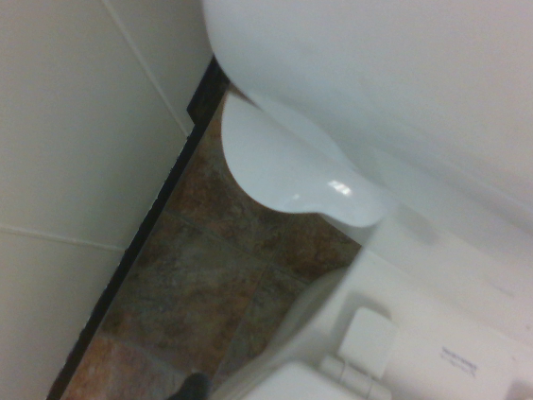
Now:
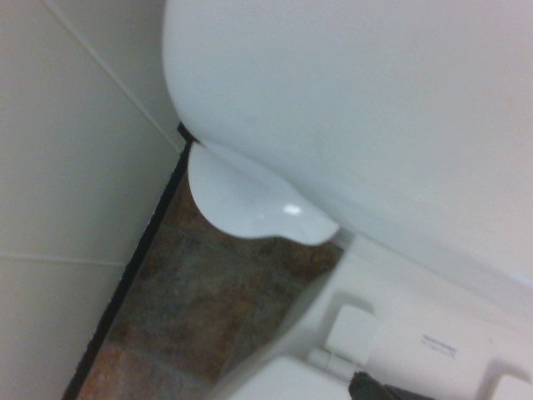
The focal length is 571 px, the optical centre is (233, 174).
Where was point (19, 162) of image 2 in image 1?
[25, 125]
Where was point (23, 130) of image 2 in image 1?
[32, 89]
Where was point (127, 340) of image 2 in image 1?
[119, 330]
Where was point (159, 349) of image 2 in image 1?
[152, 341]
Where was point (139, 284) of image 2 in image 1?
[136, 272]
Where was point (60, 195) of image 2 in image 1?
[65, 167]
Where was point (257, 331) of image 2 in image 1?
[256, 330]
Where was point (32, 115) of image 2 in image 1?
[44, 74]
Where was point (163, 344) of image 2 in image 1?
[157, 337]
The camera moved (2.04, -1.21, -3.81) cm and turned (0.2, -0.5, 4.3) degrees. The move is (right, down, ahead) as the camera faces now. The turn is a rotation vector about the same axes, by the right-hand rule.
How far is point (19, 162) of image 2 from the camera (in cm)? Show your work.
Same point in image 1: (25, 125)
Lens distortion: small
Without the rotation = (25, 125) rotated by (-0.2, 0.5, -4.3) degrees = (28, 143)
Disparity in y = 143 - 162 = -19 px
Pixels from centre = 143 - 174 = -31 px
Depth = (focal length · move down - pixels from centre · move ahead) / disparity = (571 · (-1.21) - (-31) · (-3.81)) / (-19) = (-690.91 - 118.11) / (-19) = -809.02 / (-19) = 42.6 cm
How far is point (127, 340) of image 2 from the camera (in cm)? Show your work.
Same point in image 1: (119, 330)
Lens distortion: small
Without the rotation = (119, 330) rotated by (-0.2, 0.5, -4.3) degrees = (136, 340)
Disparity in x = 136 - 127 = 9 px, too small to triangulate
Depth by eye ≈ 86.0 cm
